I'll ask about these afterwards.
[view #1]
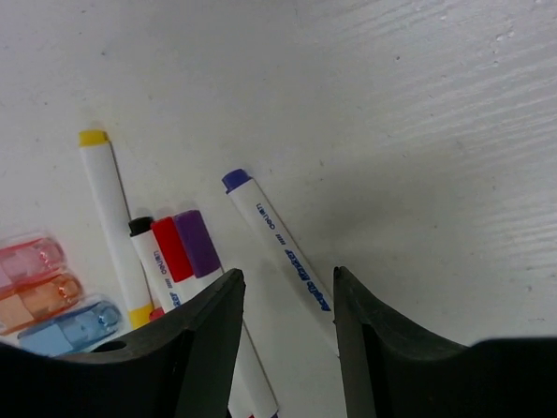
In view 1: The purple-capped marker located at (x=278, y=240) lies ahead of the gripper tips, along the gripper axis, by 0.8 inches.
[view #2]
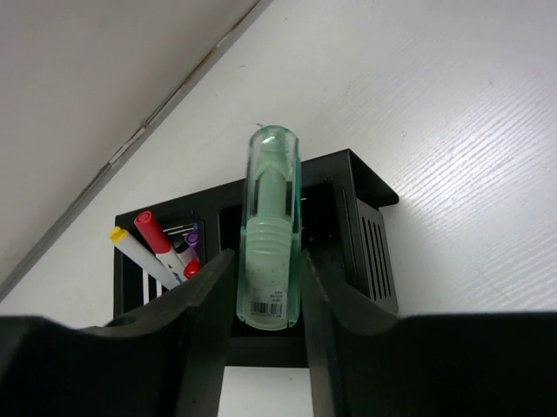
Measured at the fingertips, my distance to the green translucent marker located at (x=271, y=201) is 1.0 inches.
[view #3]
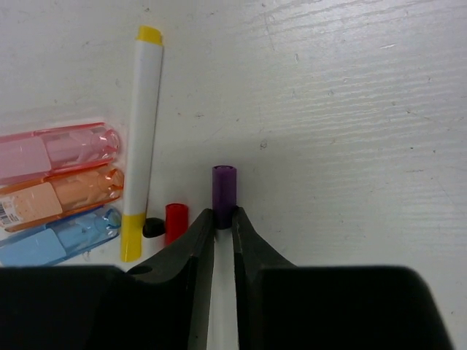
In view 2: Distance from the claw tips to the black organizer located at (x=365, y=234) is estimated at 2.4 inches.
